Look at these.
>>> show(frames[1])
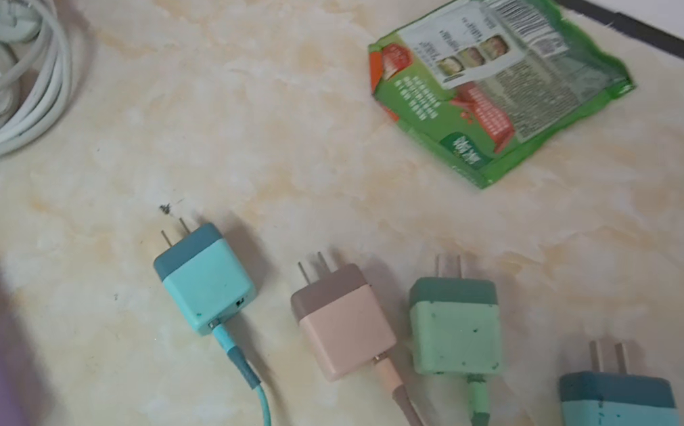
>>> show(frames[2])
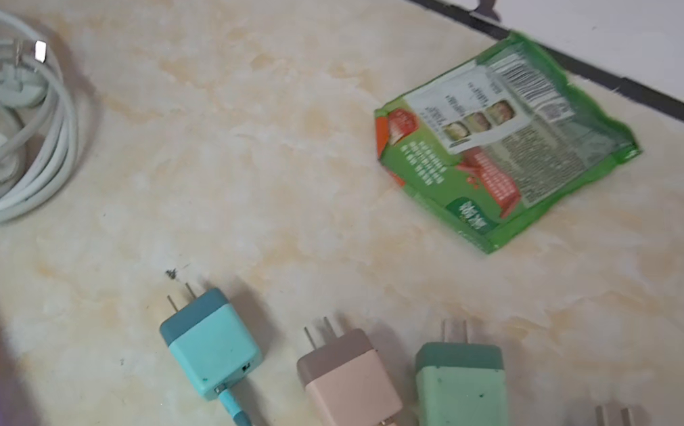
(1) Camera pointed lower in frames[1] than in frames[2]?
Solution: yes
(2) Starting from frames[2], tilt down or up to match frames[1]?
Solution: down
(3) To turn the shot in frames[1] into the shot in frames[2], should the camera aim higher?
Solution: yes
